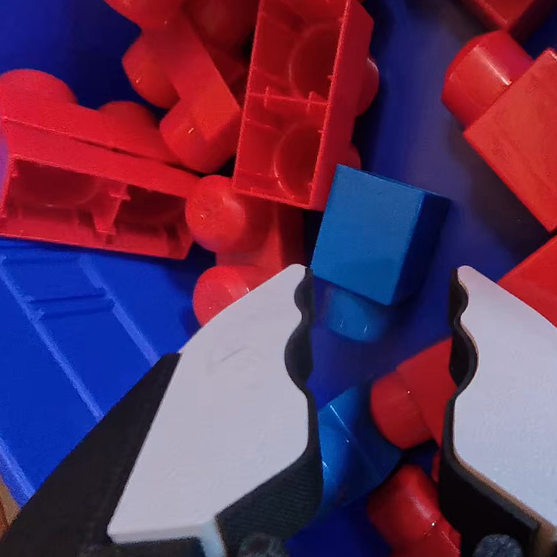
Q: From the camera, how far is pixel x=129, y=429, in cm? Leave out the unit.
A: 8.3
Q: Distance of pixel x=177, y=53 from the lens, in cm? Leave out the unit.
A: 18.3
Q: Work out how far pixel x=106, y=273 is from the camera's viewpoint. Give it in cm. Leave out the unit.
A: 19.2
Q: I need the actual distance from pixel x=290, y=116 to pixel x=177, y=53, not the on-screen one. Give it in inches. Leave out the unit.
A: 2.1
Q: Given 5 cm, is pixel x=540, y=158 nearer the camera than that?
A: No
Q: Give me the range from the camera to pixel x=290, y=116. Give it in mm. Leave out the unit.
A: 159
